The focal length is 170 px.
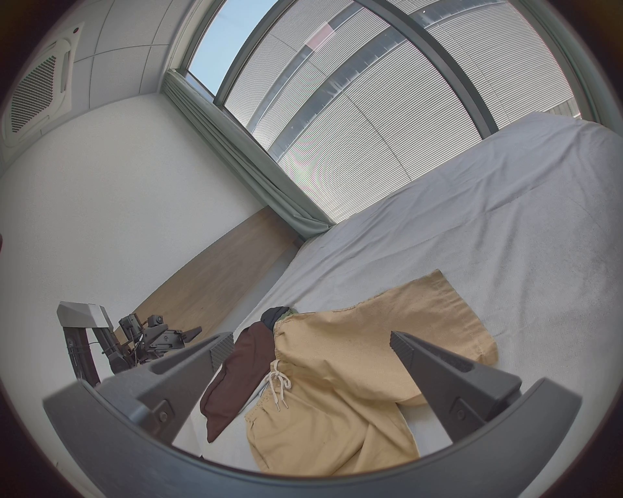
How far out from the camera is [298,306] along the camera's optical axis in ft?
2.05

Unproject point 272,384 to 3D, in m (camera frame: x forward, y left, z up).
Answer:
(0.330, 0.090, -0.321)

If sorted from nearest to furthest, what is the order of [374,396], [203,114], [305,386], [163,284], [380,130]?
[374,396] → [305,386] → [163,284] → [380,130] → [203,114]

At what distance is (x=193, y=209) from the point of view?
1031 mm

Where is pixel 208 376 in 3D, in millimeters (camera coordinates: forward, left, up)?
(61, 49, -61)

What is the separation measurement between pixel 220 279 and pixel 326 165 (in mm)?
1070

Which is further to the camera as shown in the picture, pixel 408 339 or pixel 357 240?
pixel 357 240

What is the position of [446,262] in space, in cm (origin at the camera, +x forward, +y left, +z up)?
(30.3, -29.6, -2.9)

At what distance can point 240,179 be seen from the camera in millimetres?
1355

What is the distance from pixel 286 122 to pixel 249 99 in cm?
44.9

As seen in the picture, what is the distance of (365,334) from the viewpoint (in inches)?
12.09

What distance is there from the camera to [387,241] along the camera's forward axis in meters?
0.56

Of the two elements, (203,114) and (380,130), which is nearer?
(380,130)

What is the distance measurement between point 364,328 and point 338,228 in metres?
0.89

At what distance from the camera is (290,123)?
108.3 cm

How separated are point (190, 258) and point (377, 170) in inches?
53.12

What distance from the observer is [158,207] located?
2.831 ft

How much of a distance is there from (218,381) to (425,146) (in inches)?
61.54

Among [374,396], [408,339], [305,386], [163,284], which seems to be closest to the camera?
[408,339]

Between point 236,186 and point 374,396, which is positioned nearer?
point 374,396

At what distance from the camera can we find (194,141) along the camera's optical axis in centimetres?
118.9

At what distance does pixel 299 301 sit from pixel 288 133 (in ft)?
3.96

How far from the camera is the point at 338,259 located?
0.73 m
